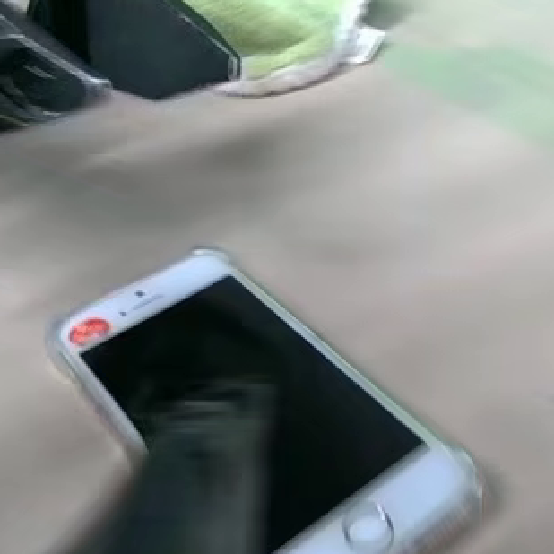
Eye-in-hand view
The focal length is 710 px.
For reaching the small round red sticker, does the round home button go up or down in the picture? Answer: up
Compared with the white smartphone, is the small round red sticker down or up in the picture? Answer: up
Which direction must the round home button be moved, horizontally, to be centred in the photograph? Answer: left
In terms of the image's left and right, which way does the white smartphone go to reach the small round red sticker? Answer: left
